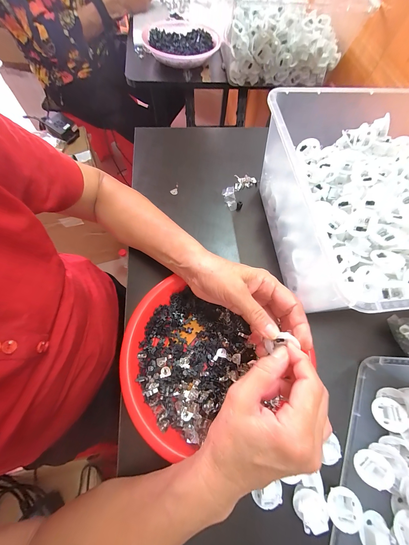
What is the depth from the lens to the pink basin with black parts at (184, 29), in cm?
53.1
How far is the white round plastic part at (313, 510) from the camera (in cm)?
21.8
